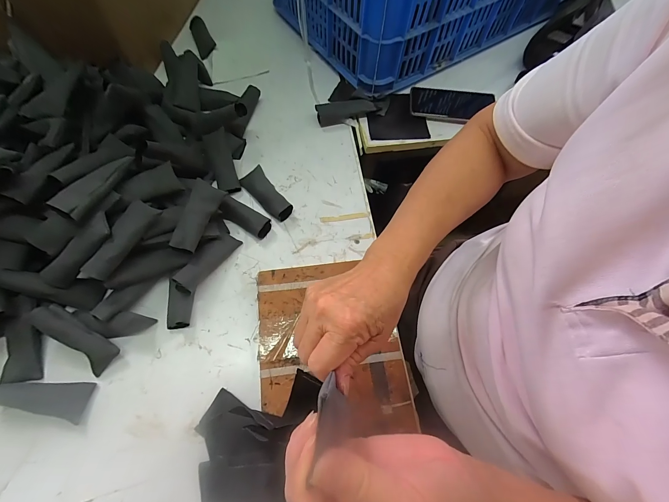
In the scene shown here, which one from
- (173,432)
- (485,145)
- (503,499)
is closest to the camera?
(503,499)

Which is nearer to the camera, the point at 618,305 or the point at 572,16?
the point at 618,305

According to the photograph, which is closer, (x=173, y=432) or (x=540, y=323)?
(x=540, y=323)

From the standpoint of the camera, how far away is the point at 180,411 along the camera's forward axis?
35.4cm

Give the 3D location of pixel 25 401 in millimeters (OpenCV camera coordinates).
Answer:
(-360, 175, 343)

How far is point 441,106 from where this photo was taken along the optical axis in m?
0.732

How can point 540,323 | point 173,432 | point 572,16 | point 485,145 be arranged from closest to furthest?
point 540,323
point 485,145
point 173,432
point 572,16

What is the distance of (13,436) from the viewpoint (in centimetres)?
34.0

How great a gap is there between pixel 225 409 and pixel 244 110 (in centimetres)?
42.7

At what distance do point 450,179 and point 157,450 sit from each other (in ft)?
1.427

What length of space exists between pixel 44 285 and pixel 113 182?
0.504 ft

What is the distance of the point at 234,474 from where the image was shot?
313mm

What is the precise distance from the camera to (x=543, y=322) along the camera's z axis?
0.701 feet

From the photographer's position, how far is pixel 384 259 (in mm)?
252

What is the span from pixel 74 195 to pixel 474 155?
0.450 m

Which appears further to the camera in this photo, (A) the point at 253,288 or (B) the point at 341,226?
(B) the point at 341,226

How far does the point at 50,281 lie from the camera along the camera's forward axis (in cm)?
36.5

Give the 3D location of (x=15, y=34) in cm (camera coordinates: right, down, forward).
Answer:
(-44.1, -29.9, 40.7)

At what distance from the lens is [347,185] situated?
49.0 cm

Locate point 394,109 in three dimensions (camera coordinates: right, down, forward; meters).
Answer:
(0.112, -0.266, 0.553)

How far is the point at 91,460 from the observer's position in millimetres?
332

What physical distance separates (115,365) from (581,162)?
51.4cm

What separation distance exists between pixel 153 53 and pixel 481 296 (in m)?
0.693
